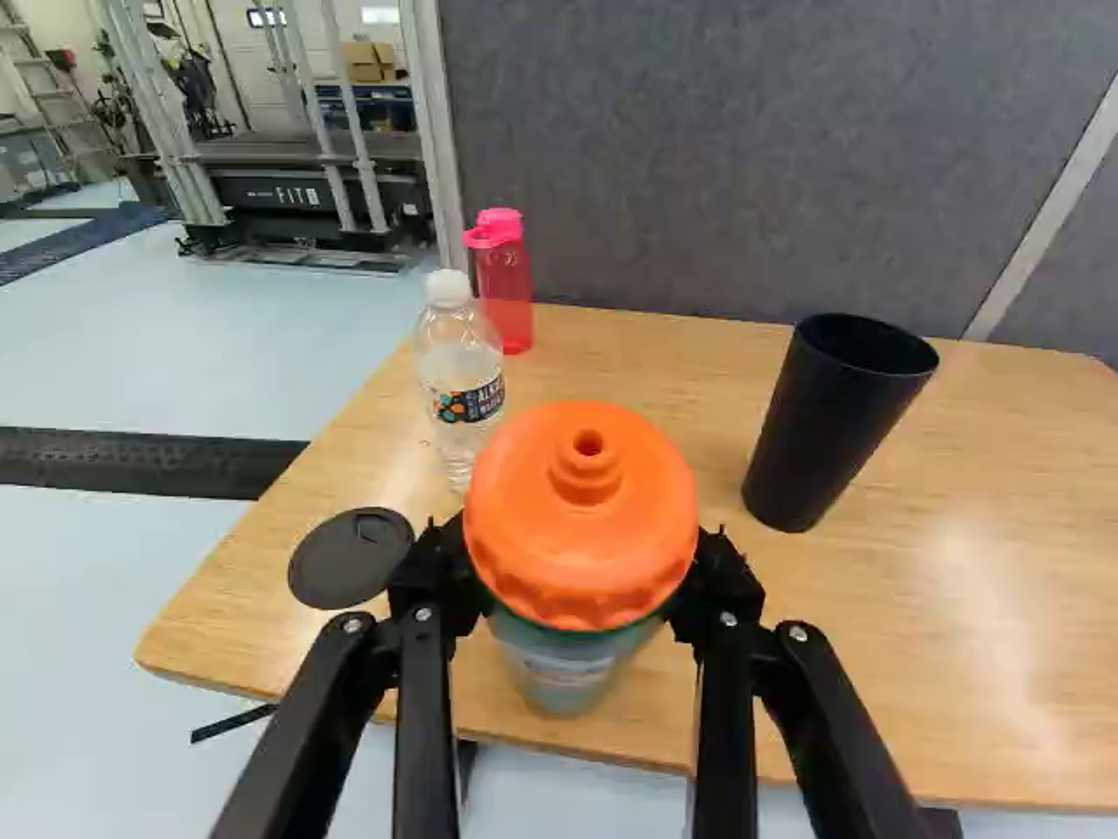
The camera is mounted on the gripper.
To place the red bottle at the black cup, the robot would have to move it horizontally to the right in the image.
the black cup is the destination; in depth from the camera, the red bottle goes closer
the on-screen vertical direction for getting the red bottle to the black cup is down
